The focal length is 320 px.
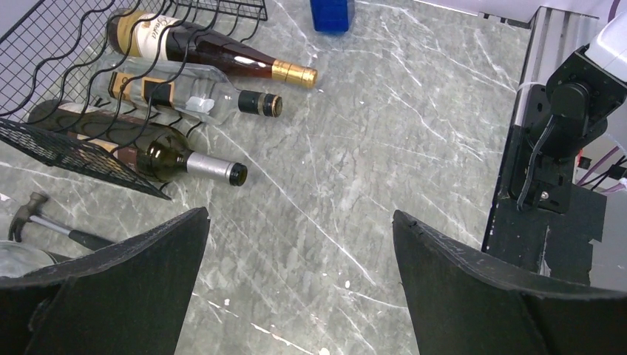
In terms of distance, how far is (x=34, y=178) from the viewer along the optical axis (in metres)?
0.45

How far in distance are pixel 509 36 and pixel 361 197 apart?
396 millimetres

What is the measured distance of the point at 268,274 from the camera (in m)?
0.38

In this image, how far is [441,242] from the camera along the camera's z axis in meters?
0.10

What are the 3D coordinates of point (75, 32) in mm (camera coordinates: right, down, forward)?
(-409, -252, 543)

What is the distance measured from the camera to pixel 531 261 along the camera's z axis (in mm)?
376

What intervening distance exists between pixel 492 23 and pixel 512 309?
63.8cm

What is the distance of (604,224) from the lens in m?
0.39

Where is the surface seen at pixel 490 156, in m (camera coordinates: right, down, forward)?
(0.247, -0.032, 0.440)

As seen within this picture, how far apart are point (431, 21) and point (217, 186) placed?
0.46 m

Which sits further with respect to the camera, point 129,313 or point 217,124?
point 217,124

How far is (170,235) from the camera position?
0.363 ft

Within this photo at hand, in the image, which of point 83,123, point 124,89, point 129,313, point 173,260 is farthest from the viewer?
point 124,89

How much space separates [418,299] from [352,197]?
1.018 feet

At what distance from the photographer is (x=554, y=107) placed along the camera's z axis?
1.166 ft

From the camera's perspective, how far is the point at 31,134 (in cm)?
35.7

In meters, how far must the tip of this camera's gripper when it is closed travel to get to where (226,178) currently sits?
0.25

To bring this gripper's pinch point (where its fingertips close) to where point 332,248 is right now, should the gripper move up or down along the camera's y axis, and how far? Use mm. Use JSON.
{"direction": "down", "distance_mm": 68}

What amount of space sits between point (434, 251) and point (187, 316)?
351 mm

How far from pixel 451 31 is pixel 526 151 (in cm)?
25.1

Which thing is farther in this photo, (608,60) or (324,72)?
(324,72)

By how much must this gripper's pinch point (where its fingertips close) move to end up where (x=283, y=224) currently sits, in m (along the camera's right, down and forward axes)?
(-0.031, 0.040, 0.260)

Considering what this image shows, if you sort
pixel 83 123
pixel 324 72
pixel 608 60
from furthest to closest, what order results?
pixel 324 72 → pixel 83 123 → pixel 608 60

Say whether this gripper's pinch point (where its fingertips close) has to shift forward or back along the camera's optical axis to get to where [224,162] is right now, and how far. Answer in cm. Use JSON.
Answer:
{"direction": "forward", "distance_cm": 23.3}

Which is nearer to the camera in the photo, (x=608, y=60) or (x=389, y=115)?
(x=608, y=60)

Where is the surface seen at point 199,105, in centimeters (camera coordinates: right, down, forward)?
(-14.6, -9.5, 40.9)

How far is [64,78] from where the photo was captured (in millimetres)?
463
